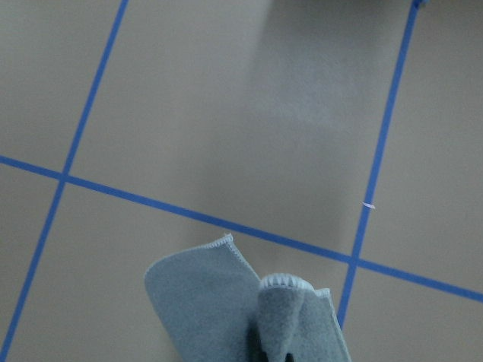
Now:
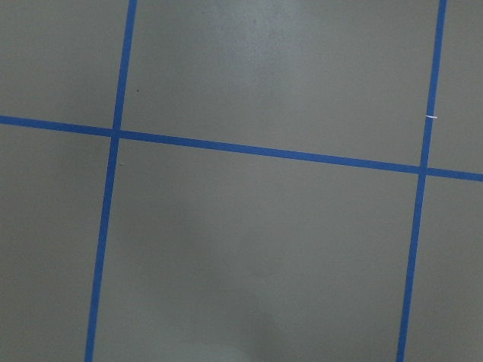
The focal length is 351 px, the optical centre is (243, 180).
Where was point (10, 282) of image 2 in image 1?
out of view
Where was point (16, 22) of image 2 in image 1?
out of view
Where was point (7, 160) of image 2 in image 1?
out of view
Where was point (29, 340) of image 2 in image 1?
out of view
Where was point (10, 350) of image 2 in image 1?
out of view
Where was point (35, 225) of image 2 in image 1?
out of view
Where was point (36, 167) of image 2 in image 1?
out of view
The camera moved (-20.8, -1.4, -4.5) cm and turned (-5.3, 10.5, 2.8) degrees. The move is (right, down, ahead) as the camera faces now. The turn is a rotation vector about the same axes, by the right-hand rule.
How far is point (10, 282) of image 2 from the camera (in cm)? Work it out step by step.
In image 1: out of view, so can't triangulate
Depth ≈ 42.9 cm
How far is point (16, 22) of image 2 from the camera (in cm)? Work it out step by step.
In image 1: out of view, so can't triangulate
Depth ≈ 43.1 cm
